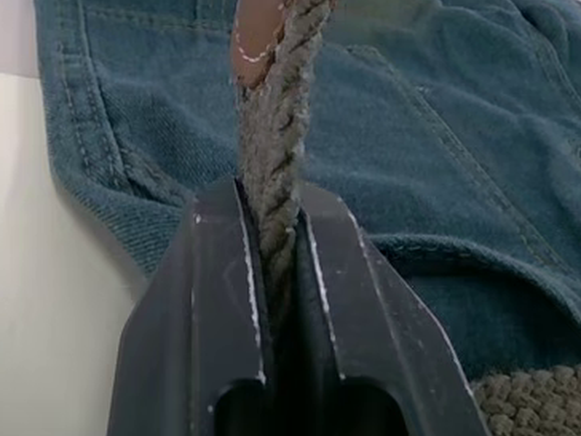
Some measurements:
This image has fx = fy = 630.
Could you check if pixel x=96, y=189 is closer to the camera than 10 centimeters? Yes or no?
no
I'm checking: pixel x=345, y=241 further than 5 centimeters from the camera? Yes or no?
yes
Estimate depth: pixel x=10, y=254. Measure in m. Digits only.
0.142
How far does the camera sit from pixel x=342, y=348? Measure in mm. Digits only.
62
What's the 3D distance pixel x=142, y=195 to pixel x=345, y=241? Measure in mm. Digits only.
106
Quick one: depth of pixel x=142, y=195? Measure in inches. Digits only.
6.6
